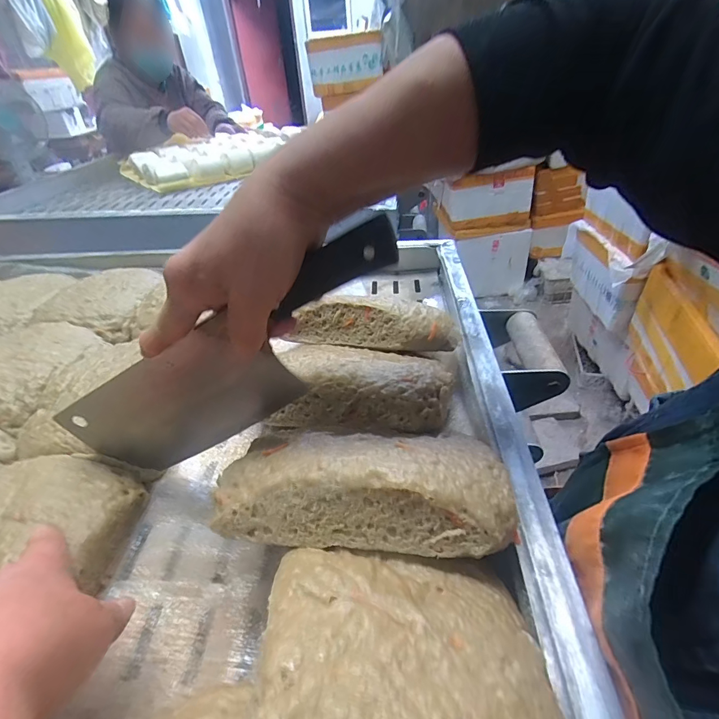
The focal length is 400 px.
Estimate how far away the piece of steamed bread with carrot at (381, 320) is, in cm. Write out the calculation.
Endpoints: (295, 319), (456, 328)
Actual span ~ 15.4 cm
Apparent span = sqrt((456 - 295)**2 + (328 - 319)**2) = 161 px
Distance = focal length * actual span / apparent span = 400 * 15.4 / 161 = 38.3 cm
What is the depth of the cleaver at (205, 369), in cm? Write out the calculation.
Endpoints: (92, 449), (398, 254)
Actual span ~ 25.6 cm
Apparent span = sqrt((398 - 92)**2 + (449 - 254)**2) = 363 px
Distance = focal length * actual span / apparent span = 400 * 25.6 / 363 = 28.2 cm
